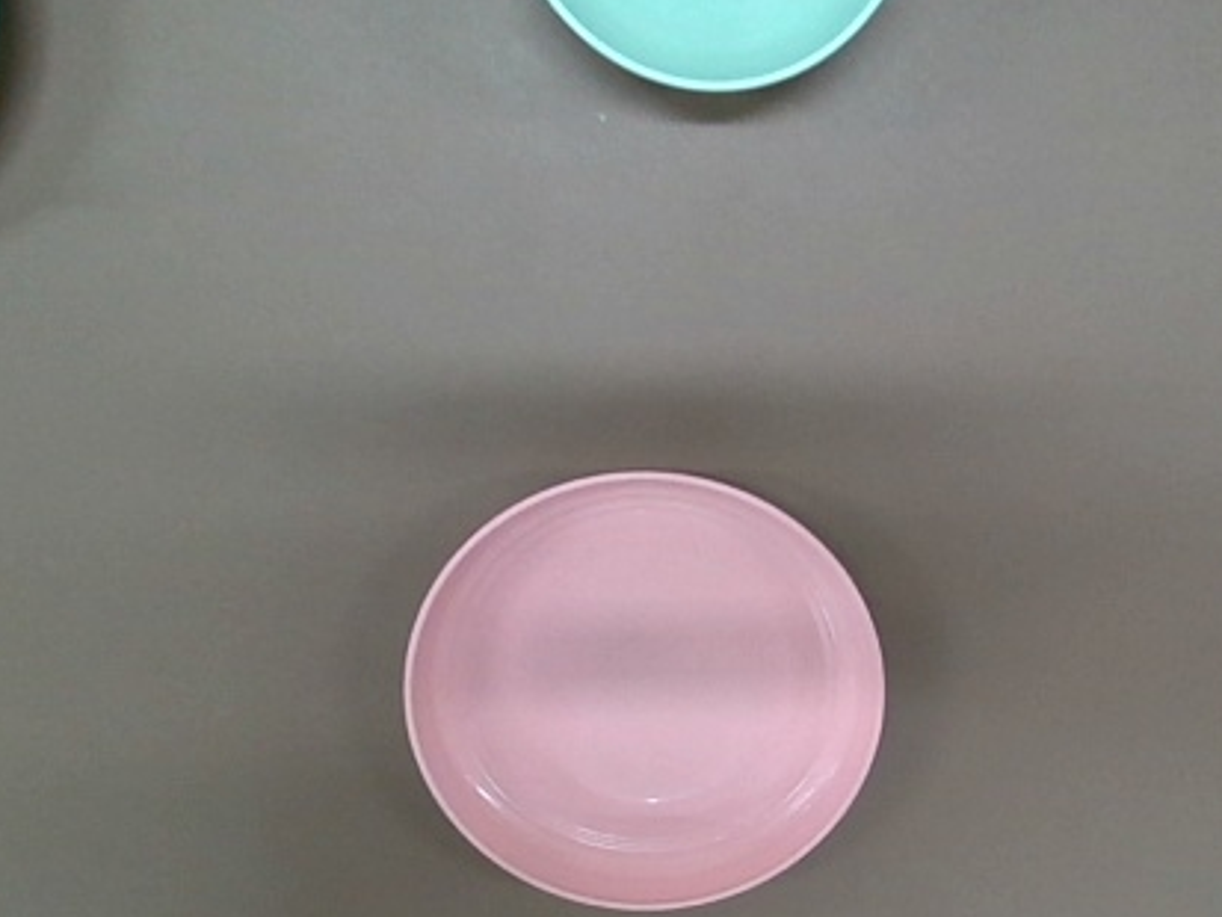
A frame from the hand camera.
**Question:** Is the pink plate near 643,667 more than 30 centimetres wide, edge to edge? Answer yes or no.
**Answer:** no

